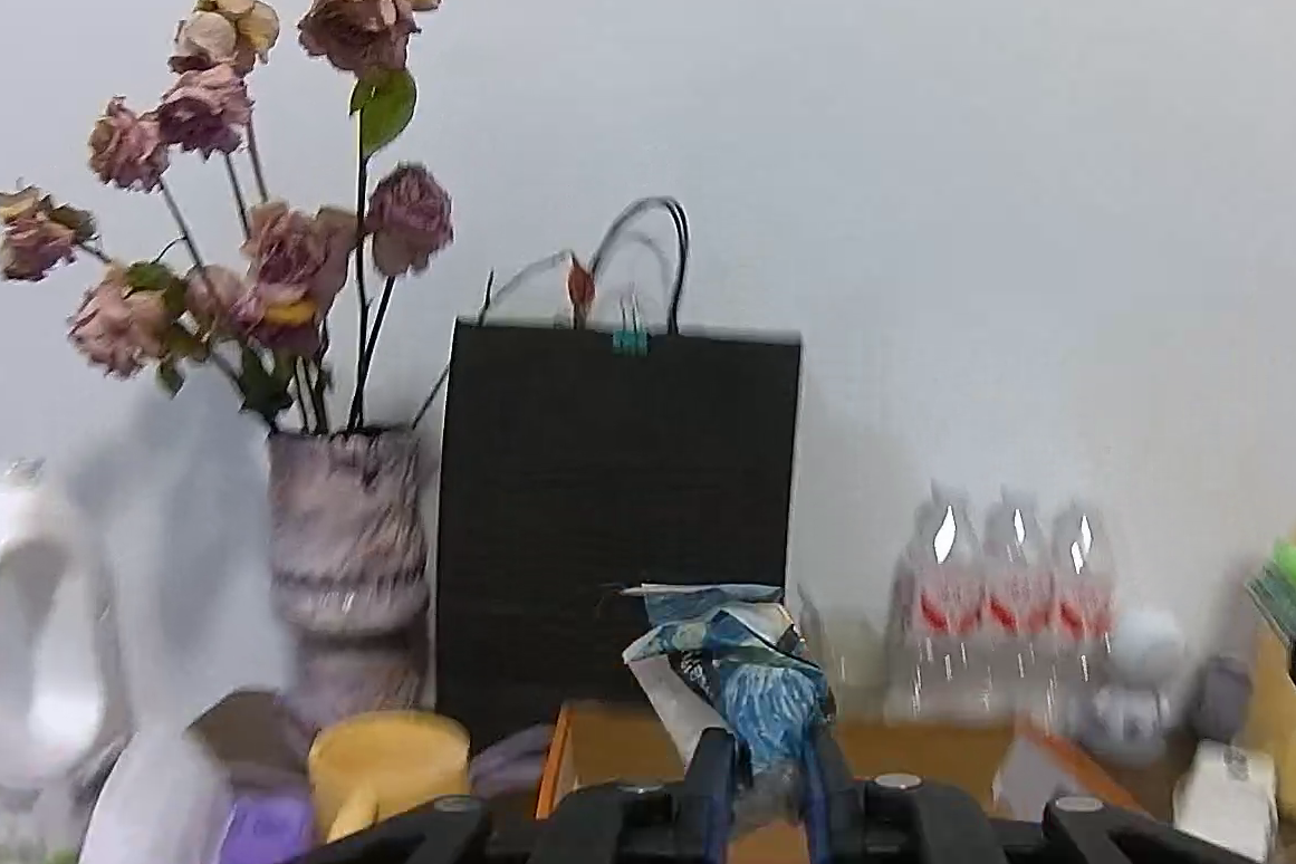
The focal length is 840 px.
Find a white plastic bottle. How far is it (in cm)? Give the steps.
Location: (938, 592)
Edges: (893, 602), (984, 602)
Apparent size = 984 - 893 = 91 px
Actual size ~ 7.4 cm
Depth = focal length * actual size / apparent size = 840 * 7.4 / 91 = 68.3 cm
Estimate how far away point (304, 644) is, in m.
0.57
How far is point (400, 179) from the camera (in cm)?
44.9
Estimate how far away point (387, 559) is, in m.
0.56
